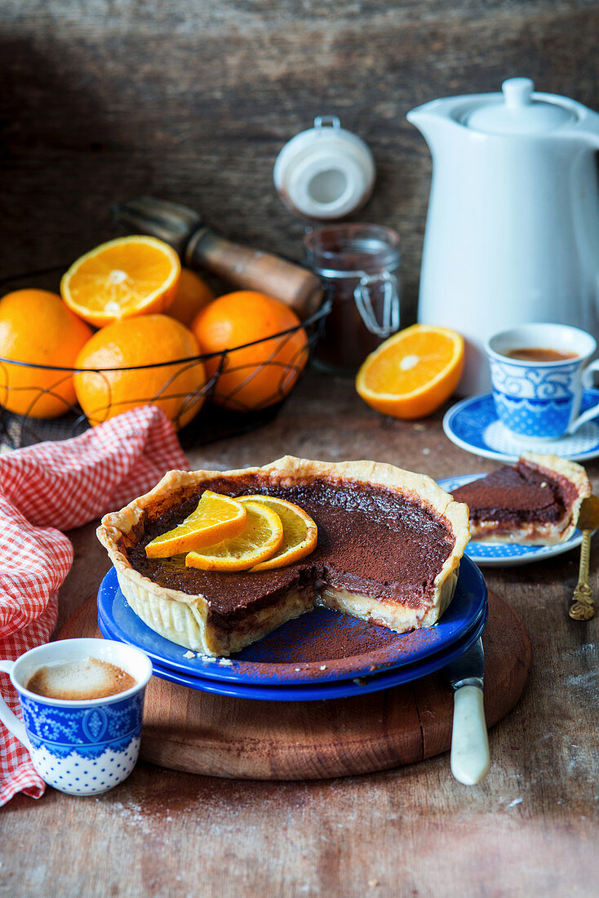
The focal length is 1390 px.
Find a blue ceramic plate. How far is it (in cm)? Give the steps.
Location: (305, 641)
Endpoints: (114, 636), (481, 617)
Size in pixels = √((481 - 114)² + (636 - 617)²) = 367 px
Actual size ≈ 22.1 cm
Distance from the camera = focal length × actual size / size in pixels = 1390 × 22.1 / 367 = 83.7 cm
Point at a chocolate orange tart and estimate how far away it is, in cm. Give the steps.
Location: (343, 569)
Endpoints: (117, 569), (467, 537)
Size in pixels = √((467 - 117)² + (569 - 537)²) = 351 px
Actual size ≈ 22.4 cm
Distance from the camera = focal length × actual size / size in pixels = 1390 × 22.4 / 351 = 88.7 cm
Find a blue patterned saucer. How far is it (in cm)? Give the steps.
Location: (507, 549)
Endpoints: (437, 482), (553, 557)
Size in pixels = √((553 - 437)² + (557 - 482)²) = 138 px
Actual size ≈ 9.8 cm
Distance from the camera = focal length × actual size / size in pixels = 1390 × 9.8 / 138 = 98.7 cm
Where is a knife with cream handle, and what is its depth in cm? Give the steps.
Location: (468, 717)
Endpoints: (468, 648), (468, 784)
Size in pixels = 784 - 648 = 136 px
Actual size ≈ 7.7 cm
Distance from the camera = focal length × actual size / size in pixels = 1390 × 7.7 / 136 = 78.7 cm
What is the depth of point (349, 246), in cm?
134.8
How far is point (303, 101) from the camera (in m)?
1.34
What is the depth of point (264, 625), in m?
0.86
